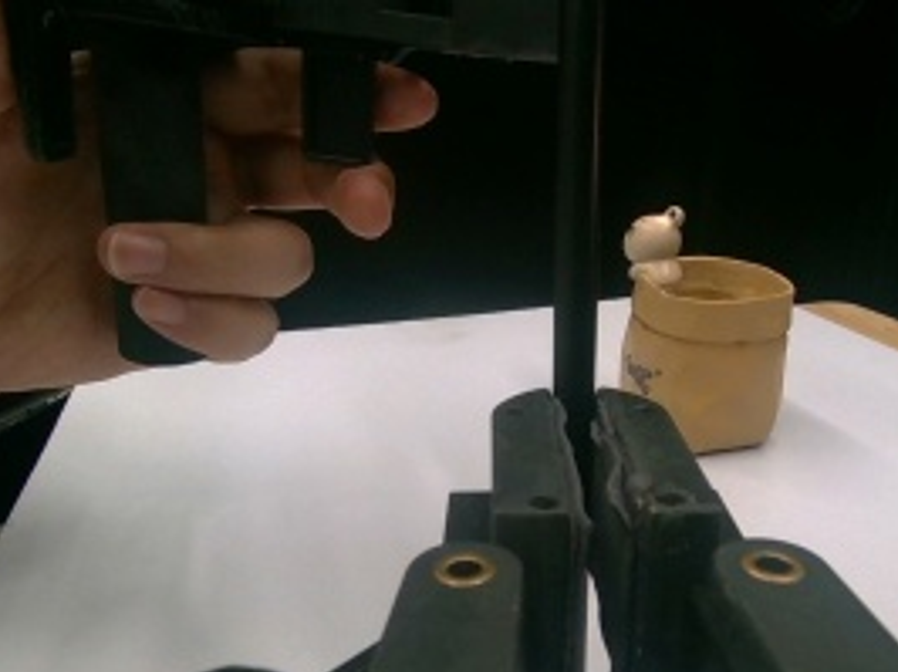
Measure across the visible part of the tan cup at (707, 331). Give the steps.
Physical size ≈ 7.3 cm
Endpoints: (625, 327), (787, 335)
Size in the image = √((787 − 625)² + (335 − 327)²) = 162 px
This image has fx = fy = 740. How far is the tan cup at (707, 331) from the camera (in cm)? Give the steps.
Distance from the camera = focal length × physical size / size in the image = 740 × 7.3 / 162 = 33.3 cm
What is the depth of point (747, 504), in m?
0.308
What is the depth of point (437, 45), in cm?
16.1
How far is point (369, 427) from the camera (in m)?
0.374
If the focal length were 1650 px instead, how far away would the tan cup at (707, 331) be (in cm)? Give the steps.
Distance from the camera = focal length × physical size / size in the image = 1650 × 7.3 / 162 = 74.4 cm
